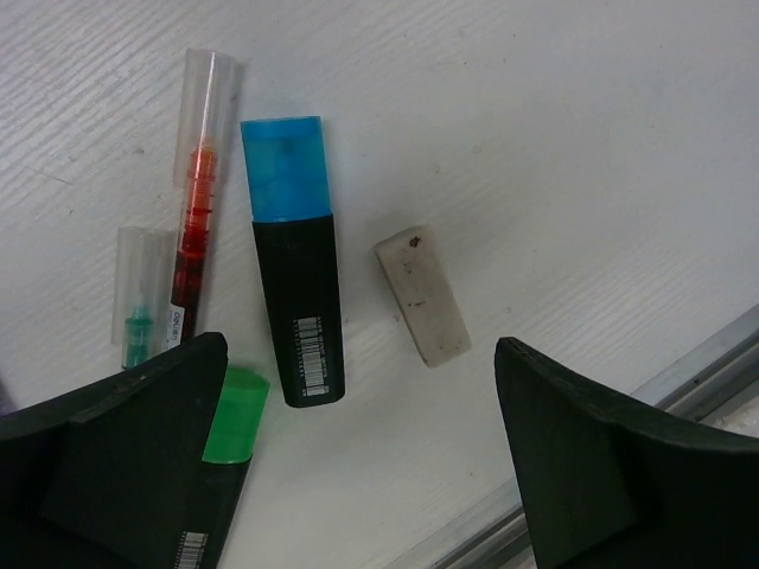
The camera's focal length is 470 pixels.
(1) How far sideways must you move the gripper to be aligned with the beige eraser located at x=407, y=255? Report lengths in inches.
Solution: 0.7 in right
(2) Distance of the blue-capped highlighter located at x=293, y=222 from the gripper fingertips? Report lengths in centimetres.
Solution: 4.5 cm
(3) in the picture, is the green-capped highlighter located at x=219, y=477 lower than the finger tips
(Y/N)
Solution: Y
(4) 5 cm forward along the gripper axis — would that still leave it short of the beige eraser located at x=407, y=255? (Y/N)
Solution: N
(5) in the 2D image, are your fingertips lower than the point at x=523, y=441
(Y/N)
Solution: N
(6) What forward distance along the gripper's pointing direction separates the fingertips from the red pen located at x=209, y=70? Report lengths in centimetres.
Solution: 6.7 cm
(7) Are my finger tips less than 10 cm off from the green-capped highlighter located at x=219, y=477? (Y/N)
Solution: Y
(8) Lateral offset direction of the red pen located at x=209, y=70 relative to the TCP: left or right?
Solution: Left
